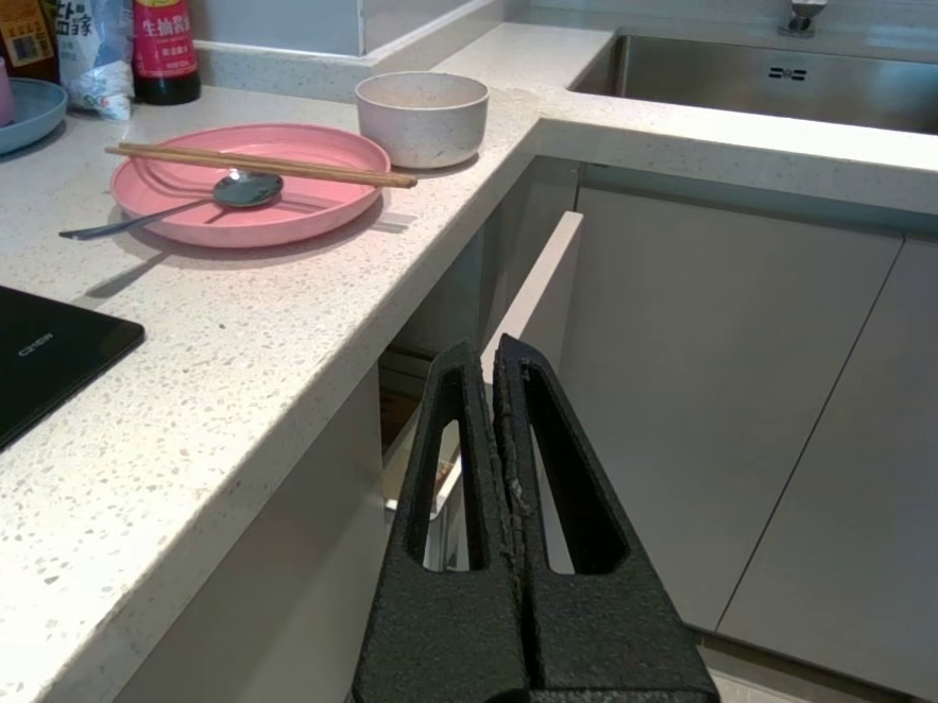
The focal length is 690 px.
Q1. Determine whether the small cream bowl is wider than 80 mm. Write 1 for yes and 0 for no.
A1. 1

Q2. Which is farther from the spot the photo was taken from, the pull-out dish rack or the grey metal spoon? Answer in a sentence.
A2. The pull-out dish rack is the more distant one.

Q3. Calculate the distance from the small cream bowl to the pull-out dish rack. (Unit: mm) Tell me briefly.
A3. Best guess: 170 mm.

